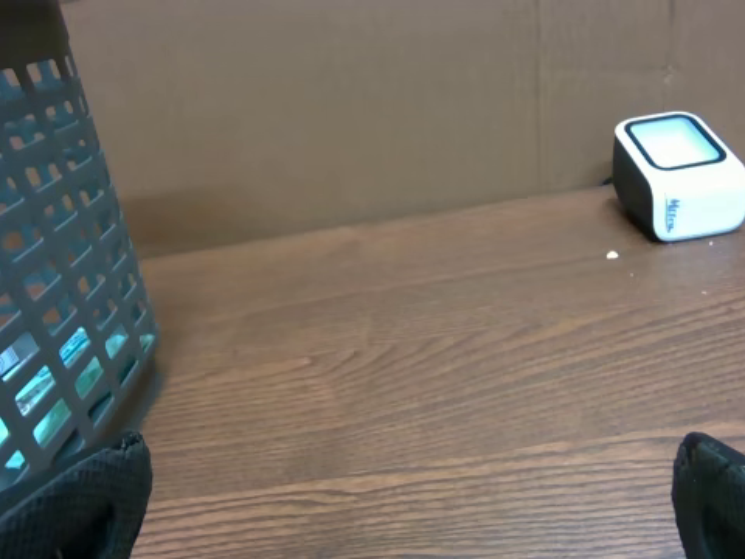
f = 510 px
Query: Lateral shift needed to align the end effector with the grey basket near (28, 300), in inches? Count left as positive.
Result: 8.2
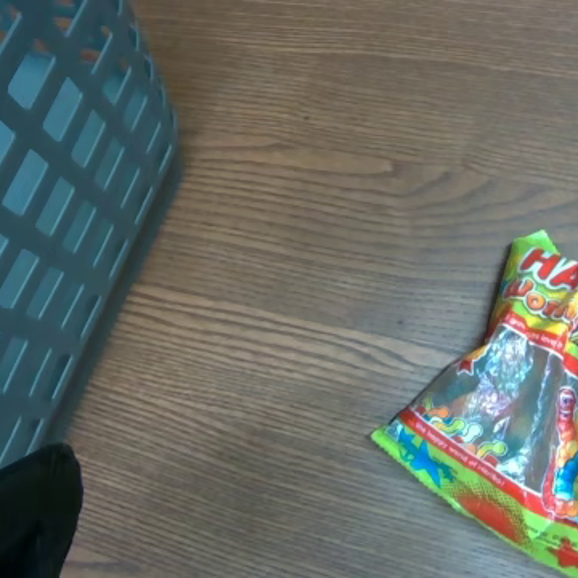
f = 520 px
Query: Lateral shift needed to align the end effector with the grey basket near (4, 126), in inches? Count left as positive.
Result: 5.1
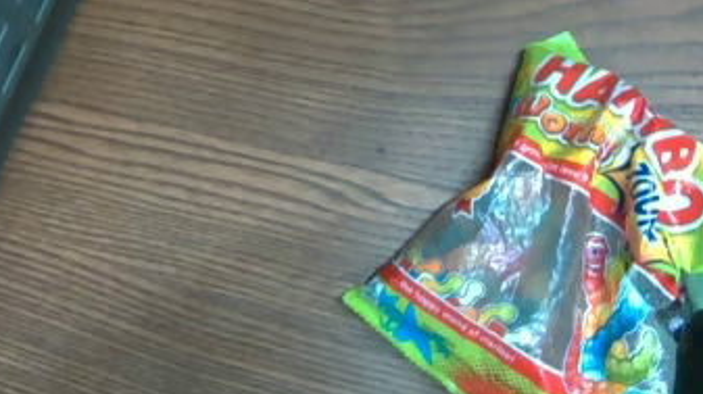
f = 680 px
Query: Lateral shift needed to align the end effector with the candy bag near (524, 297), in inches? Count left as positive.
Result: -3.3
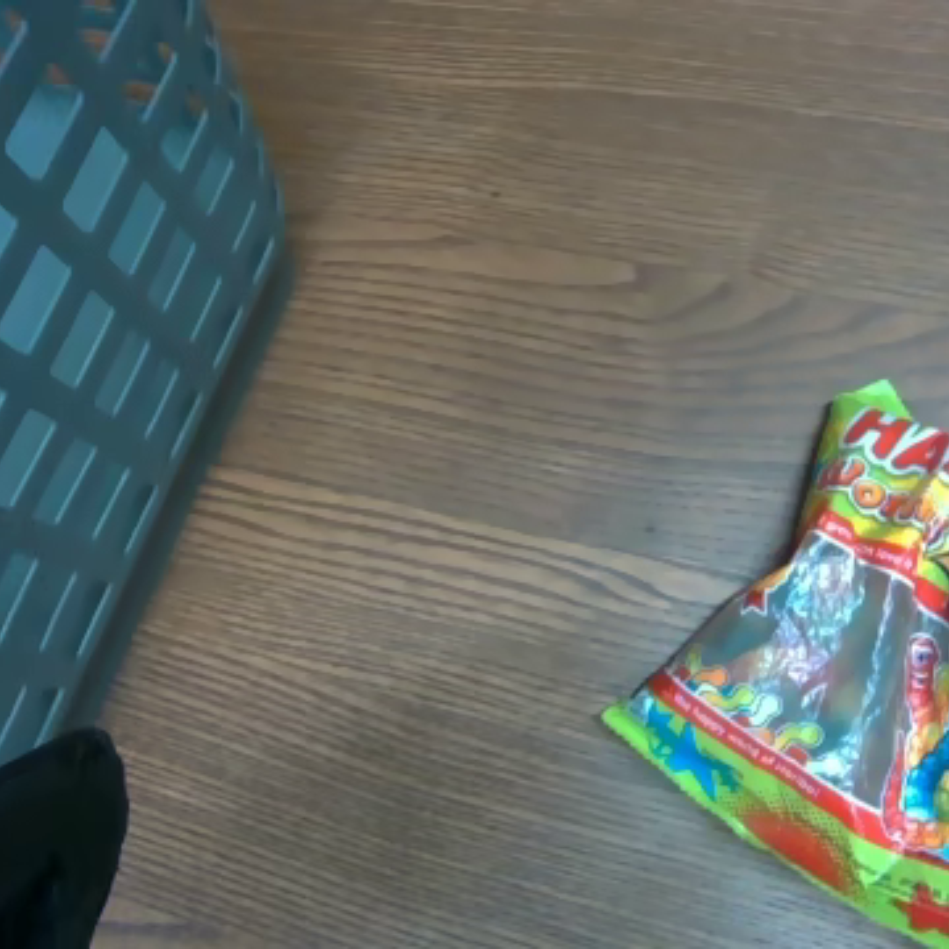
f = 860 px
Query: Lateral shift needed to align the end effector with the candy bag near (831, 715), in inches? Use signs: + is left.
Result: -3.3
